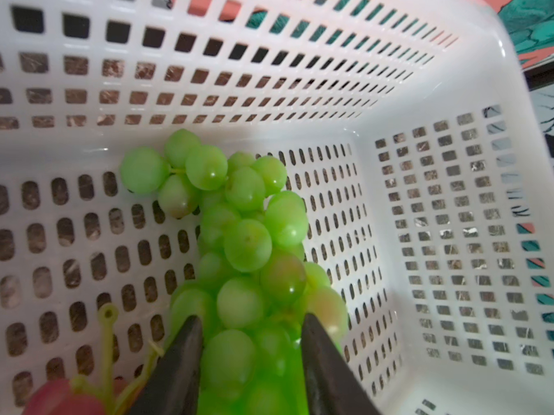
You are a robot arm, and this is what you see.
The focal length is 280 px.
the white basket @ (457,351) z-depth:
0.200 meters
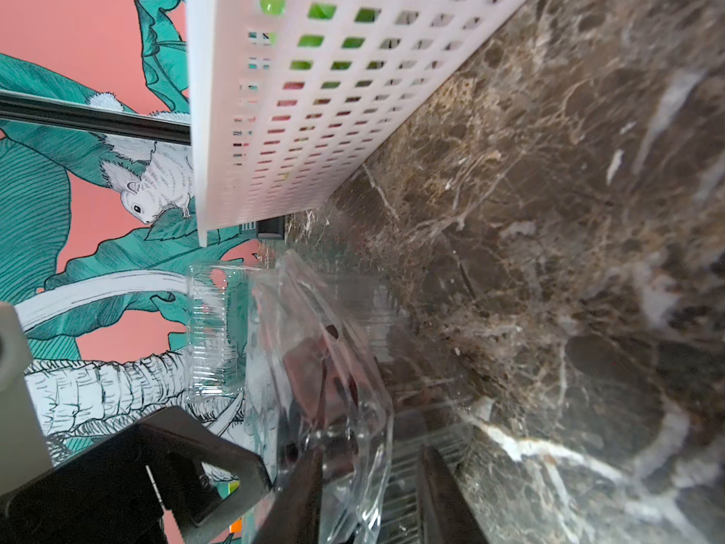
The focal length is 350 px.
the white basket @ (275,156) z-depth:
0.172 meters
